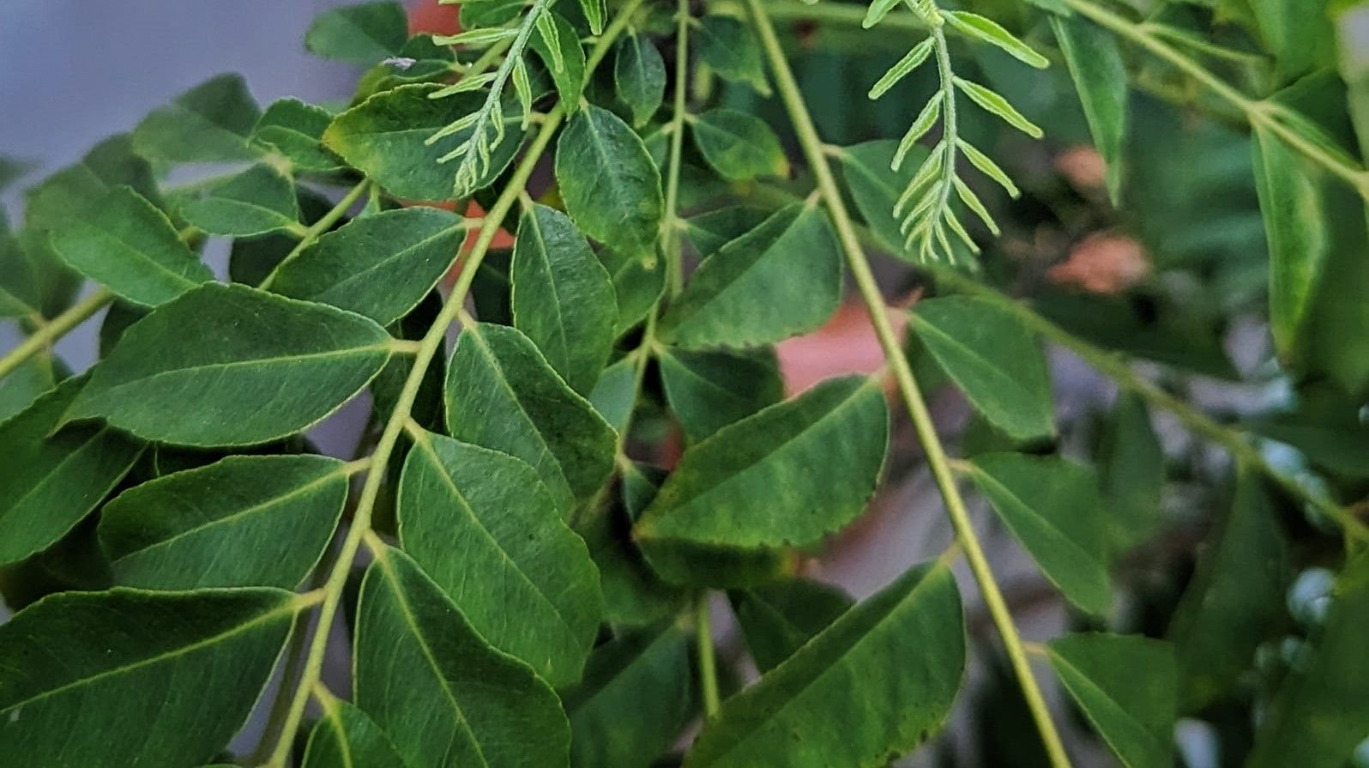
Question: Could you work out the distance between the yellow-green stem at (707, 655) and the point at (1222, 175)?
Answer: 18.1 centimeters

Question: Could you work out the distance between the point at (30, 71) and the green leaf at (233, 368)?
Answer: 15.9 centimeters

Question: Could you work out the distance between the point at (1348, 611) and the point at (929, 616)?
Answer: 7.7 centimeters

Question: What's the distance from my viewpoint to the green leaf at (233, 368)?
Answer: 19.7 centimeters

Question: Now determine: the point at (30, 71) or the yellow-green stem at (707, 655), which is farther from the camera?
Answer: the point at (30, 71)

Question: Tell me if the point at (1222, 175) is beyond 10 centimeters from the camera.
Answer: yes

